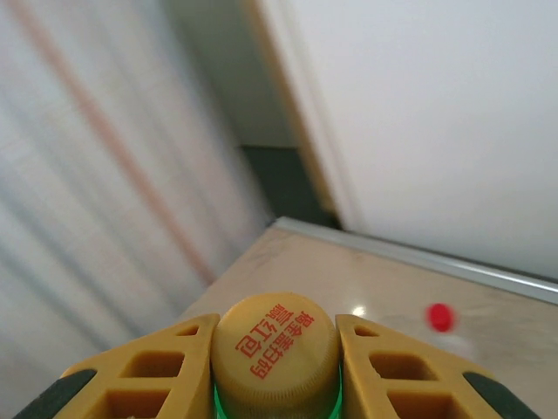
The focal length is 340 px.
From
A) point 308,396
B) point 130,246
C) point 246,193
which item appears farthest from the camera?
point 246,193

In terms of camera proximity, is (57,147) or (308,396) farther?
(57,147)

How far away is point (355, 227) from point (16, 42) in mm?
843

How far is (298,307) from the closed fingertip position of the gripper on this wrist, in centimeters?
1.7

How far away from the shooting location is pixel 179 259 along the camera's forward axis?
0.92 meters

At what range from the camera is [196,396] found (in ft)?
0.19

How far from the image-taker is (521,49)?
44.3cm

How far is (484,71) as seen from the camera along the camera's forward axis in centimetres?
48.9

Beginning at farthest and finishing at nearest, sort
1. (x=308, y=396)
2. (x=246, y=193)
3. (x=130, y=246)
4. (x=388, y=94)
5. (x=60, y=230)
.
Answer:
1. (x=246, y=193)
2. (x=130, y=246)
3. (x=60, y=230)
4. (x=388, y=94)
5. (x=308, y=396)

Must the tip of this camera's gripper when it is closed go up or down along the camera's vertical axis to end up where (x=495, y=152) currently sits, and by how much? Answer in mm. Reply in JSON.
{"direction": "up", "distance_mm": 123}

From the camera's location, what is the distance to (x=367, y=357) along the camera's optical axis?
6.9 cm

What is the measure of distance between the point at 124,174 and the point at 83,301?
0.30 metres

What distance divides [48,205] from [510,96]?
33.30 inches

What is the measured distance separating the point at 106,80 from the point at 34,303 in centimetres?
49.2

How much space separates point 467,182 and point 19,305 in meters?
0.91

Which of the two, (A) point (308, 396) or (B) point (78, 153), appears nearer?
(A) point (308, 396)

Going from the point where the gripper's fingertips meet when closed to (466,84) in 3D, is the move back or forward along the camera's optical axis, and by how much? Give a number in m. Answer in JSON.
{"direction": "forward", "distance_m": 0.421}

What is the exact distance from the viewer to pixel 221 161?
95.4 centimetres

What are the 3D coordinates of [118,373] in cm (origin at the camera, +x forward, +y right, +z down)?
(6.2, -2.9, 3.0)

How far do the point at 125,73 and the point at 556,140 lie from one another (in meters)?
0.81

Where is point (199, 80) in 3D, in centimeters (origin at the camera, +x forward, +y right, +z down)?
(87.1, -19.8, -32.2)

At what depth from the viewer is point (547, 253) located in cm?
60.3

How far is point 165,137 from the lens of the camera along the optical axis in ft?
2.76

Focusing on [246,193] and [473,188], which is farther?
[246,193]

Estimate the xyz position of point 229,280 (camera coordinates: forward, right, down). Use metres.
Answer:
(0.897, -0.123, 0.191)

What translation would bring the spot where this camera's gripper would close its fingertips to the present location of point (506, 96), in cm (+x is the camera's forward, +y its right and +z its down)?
(39.5, 33.0, -19.3)

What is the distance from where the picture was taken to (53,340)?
0.74 metres
